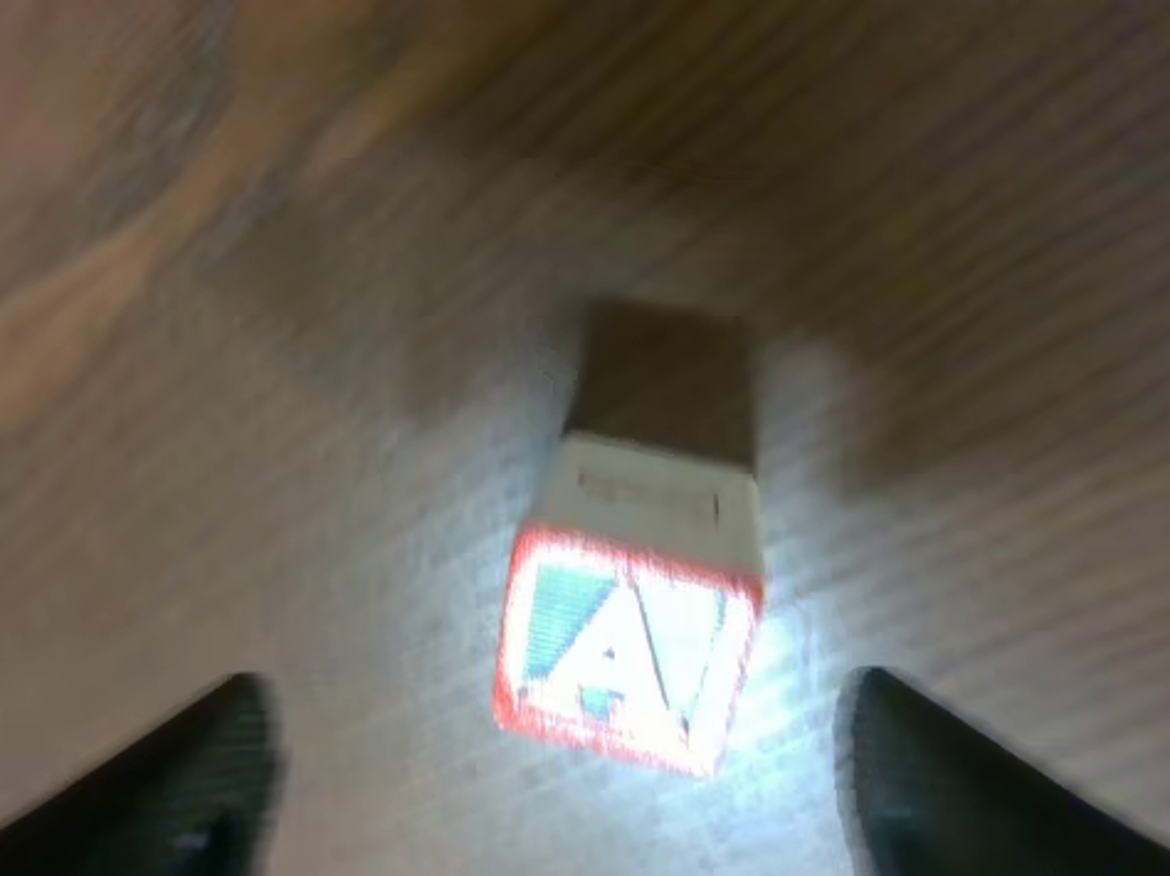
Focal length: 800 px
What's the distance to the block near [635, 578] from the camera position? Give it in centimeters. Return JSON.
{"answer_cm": 9.2}
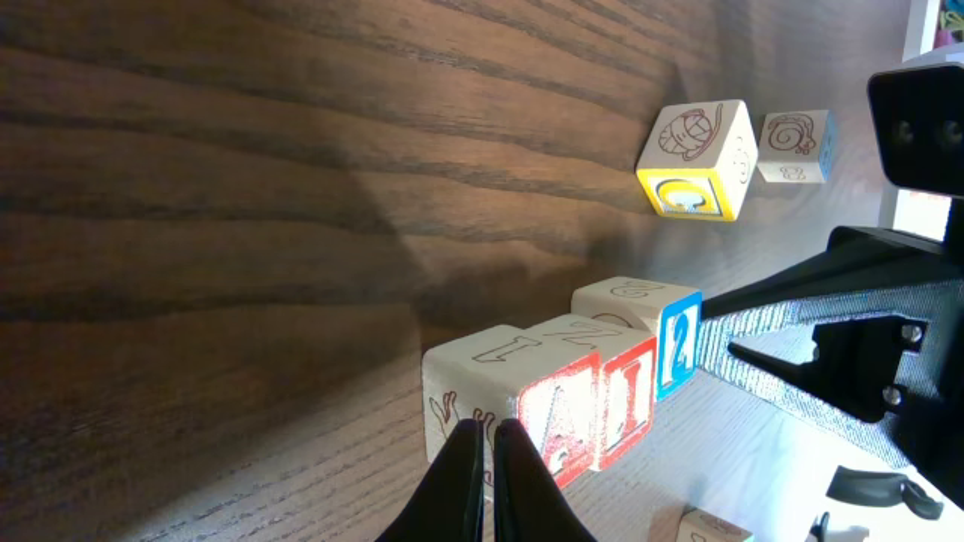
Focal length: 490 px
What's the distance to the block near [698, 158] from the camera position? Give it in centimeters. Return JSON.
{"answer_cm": 16.0}
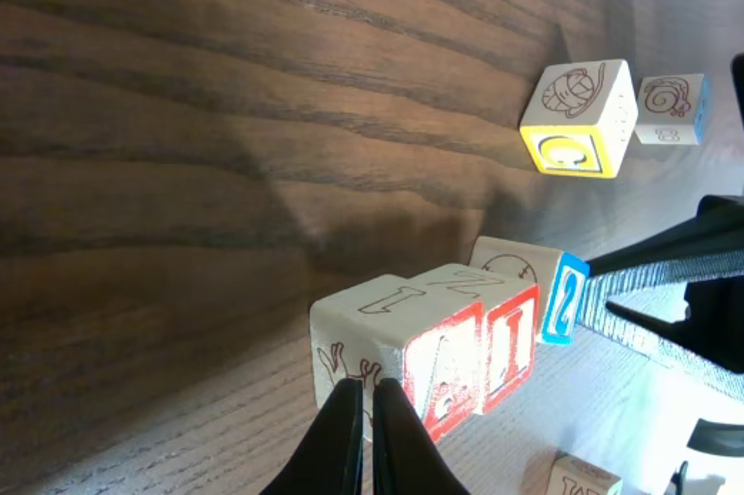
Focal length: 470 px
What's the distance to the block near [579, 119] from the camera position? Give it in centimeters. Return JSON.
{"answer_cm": 15.6}
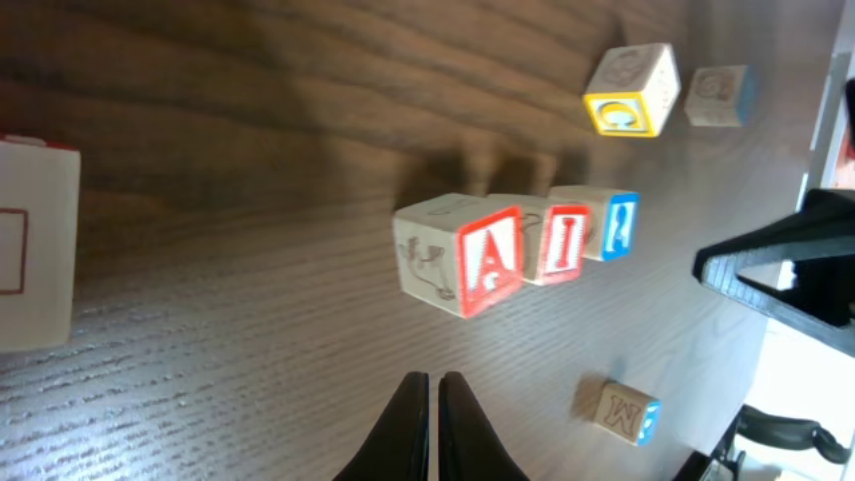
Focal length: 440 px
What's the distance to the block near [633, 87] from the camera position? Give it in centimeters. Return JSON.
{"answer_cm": 19.0}
